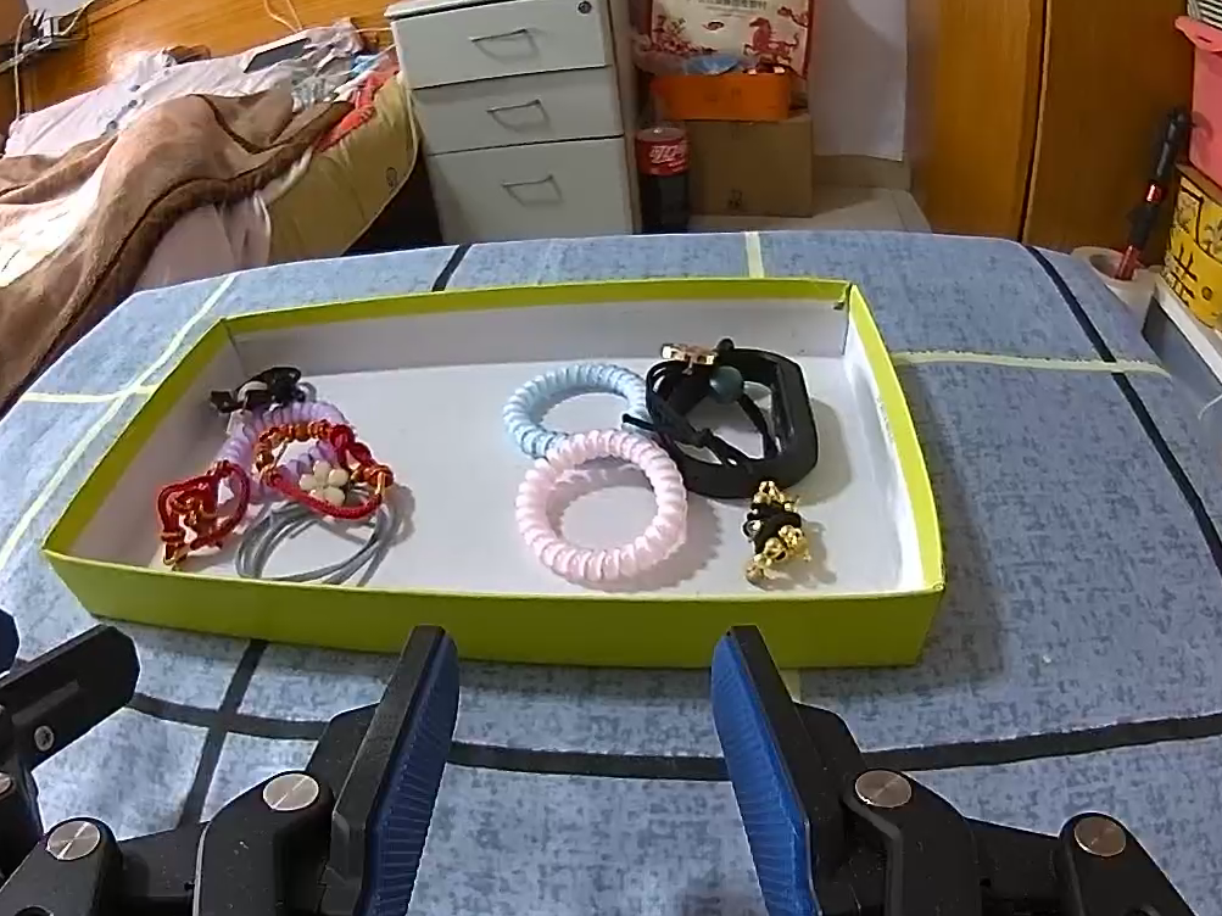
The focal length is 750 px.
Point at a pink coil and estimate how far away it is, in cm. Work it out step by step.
Pixel: (662, 535)
Edge pixels: (519, 528), (684, 486)
Span in pixels = √((684 - 519)² + (528 - 486)²) = 170 px
Real span ≈ 5.0 cm
Distance from the camera = focal length × real span / span in pixels = 750 × 5.0 / 170 = 22.1 cm
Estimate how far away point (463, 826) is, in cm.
16.1
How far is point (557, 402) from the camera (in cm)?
27.8
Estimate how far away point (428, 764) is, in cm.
9.6
